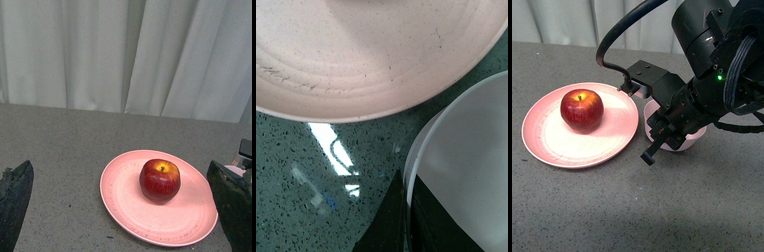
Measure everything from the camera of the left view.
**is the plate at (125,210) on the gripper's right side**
Yep.

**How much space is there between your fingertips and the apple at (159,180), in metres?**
Around 0.299 m.

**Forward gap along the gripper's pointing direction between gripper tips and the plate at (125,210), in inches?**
Around 7.3 in.

